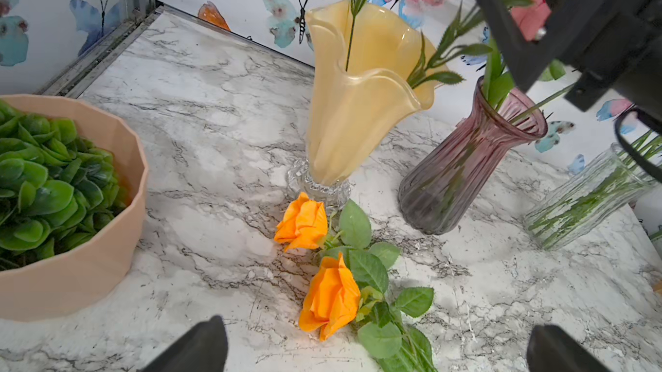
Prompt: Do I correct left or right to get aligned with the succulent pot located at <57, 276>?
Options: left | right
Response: left

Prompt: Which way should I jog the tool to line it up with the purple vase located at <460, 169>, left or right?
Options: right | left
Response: right

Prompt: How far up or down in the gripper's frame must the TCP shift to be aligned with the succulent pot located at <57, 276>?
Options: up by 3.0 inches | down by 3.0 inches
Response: down by 3.0 inches

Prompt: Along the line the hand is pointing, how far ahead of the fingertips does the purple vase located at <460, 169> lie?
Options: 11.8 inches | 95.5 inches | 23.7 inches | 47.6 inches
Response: 11.8 inches

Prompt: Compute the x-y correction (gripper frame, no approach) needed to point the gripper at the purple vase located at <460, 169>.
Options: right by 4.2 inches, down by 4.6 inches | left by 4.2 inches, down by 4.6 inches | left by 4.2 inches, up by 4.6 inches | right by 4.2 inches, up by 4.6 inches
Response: right by 4.2 inches, down by 4.6 inches

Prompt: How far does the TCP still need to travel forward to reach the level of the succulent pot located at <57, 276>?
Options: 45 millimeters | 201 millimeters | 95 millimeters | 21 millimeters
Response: 95 millimeters

